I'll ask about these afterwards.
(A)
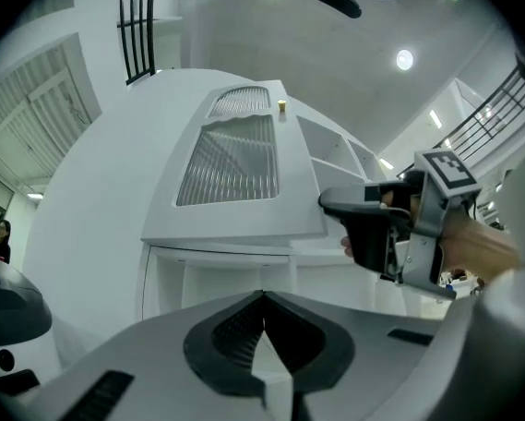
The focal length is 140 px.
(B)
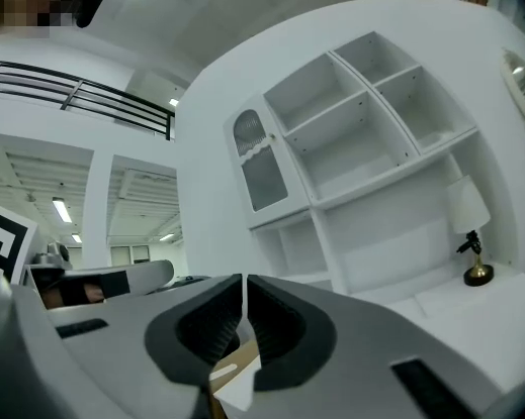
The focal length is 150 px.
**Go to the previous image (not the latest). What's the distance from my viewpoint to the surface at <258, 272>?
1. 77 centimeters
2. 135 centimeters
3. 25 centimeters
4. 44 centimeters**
4. 44 centimeters

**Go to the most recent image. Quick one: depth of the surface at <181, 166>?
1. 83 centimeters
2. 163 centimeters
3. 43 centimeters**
2. 163 centimeters

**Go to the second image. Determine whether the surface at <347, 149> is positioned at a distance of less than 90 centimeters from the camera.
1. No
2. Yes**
2. Yes

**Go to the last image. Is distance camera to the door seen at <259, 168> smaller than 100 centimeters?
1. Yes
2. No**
1. Yes

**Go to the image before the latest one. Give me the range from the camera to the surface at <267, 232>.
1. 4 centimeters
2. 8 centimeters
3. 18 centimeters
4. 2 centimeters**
3. 18 centimeters

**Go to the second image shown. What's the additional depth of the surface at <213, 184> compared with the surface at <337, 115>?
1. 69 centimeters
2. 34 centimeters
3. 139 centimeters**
1. 69 centimeters

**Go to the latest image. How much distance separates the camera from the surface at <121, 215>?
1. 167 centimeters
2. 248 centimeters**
2. 248 centimeters

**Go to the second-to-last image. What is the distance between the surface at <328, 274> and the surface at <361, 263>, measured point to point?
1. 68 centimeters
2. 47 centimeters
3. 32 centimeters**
2. 47 centimeters

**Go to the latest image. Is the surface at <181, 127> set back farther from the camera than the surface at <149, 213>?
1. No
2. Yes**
1. No

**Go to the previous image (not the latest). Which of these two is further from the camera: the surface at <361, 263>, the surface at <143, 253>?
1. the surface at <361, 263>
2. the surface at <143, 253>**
2. the surface at <143, 253>

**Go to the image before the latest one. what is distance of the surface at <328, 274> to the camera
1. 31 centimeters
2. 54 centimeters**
2. 54 centimeters

